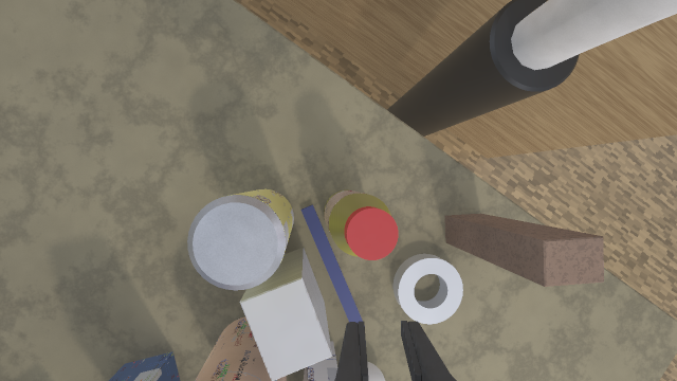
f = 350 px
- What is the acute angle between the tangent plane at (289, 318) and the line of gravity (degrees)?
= 90
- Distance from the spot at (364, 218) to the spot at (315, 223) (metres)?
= 0.126
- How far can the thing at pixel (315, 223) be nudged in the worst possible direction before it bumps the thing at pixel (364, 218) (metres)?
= 0.004
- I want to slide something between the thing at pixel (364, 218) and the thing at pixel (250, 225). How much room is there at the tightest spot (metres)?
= 0.028
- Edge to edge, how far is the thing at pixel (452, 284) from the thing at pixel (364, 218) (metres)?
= 0.051
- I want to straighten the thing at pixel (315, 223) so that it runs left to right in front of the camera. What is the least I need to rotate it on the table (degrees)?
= 67
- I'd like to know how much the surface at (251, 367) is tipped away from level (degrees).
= 90
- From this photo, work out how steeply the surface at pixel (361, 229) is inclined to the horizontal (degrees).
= 0
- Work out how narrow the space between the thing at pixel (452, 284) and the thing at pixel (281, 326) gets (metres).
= 0.067
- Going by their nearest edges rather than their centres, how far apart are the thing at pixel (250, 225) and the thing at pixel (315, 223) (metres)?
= 0.007
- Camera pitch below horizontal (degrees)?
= 84
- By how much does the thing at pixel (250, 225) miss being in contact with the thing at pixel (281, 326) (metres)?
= 0.012
